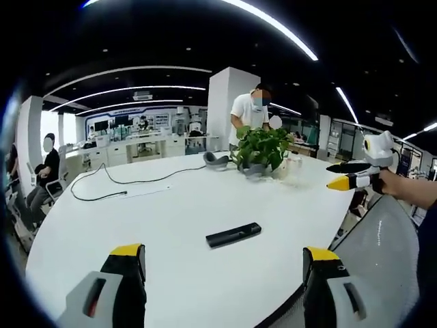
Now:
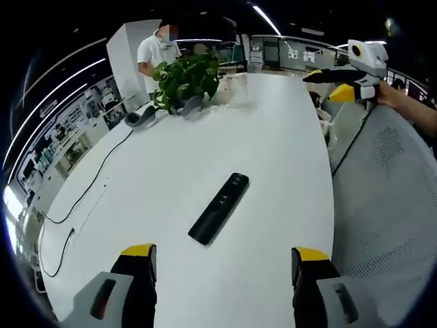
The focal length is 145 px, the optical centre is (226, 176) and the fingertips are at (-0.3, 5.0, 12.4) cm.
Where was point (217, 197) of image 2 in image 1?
[236, 229]
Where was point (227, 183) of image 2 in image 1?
[246, 225]
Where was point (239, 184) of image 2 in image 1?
[254, 230]
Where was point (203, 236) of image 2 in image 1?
[213, 243]
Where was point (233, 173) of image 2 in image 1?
[254, 222]
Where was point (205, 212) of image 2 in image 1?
[223, 232]
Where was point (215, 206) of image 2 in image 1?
[231, 232]
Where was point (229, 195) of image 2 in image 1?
[245, 232]
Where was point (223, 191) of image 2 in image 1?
[242, 228]
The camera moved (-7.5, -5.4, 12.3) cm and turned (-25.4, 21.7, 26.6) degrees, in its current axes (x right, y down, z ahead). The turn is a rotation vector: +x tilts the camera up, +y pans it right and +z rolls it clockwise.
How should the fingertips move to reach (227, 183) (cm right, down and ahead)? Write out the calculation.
Same point in image 1: (246, 225)
Lens distortion: too large to triangulate
Depth ≈ 27.4 cm
Right of the camera = (x − centre x) × depth / focal length = (227 − 226) × 27.4 / 145 = 0.2 cm
Down from the camera = (y − centre y) × depth / focal length = (183 − 176) × 27.4 / 145 = 1.3 cm
Offset = (right, down, depth) − fingertips = (0.2, 1.3, 27.4) − (-0.3, 5.0, 12.4) = (0.5, -3.7, 15.0) cm
Between the fingers? no
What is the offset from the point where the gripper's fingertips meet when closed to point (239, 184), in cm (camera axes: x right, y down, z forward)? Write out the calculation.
Same point in image 1: (254, 230)
Lens distortion: too large to triangulate
Depth ≈ 26.8 cm
Right of the camera ≈ 2.5 cm
Down from the camera ≈ 1.6 cm
Offset = (right, down, depth) − fingertips = (2.5, 1.6, 26.8) − (-0.3, 5.0, 12.4) = (2.8, -3.4, 14.4) cm
Between the fingers? no
